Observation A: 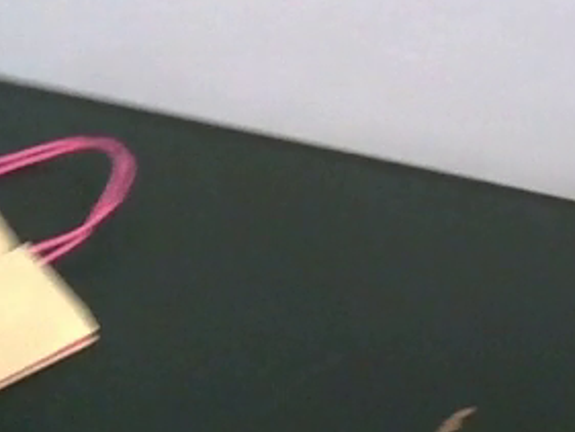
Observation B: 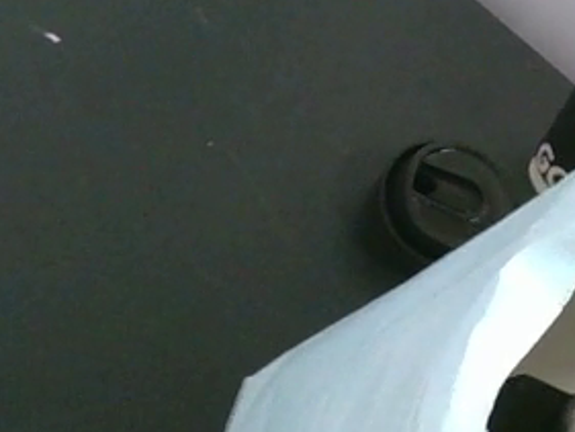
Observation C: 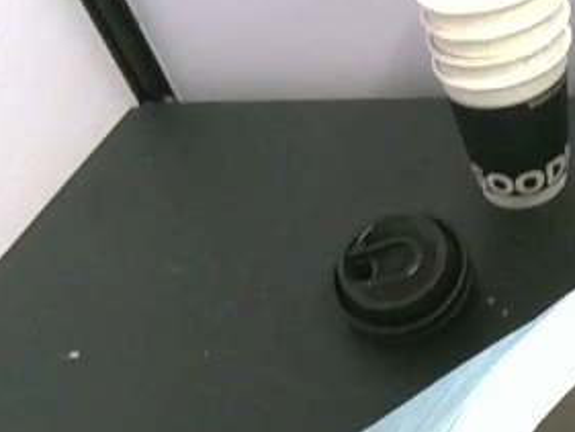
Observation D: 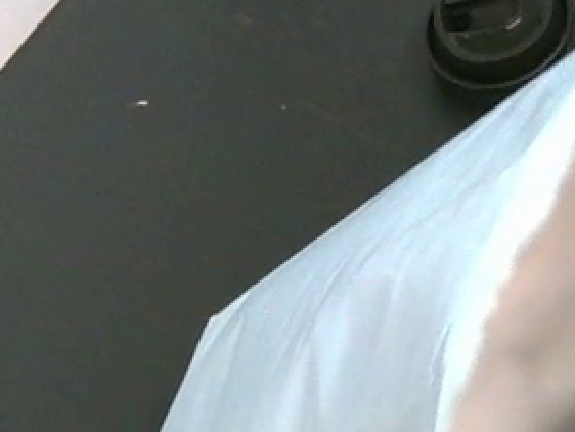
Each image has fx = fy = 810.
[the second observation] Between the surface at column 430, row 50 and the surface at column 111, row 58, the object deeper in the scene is the surface at column 430, row 50.
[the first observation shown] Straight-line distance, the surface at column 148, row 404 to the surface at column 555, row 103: 41.1 cm.
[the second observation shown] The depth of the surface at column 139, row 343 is 40.9 cm.
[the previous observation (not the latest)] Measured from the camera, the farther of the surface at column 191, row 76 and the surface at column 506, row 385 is the surface at column 191, row 76.
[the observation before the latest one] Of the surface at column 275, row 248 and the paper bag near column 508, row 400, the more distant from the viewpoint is the surface at column 275, row 248.
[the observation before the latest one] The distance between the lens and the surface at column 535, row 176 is 53.6 cm.
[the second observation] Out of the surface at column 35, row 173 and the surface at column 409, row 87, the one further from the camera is the surface at column 409, row 87.
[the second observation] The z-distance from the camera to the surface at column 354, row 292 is 46.4 cm.
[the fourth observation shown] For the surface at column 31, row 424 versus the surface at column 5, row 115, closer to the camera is the surface at column 31, row 424.
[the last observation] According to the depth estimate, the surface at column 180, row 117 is 57.3 cm from the camera.
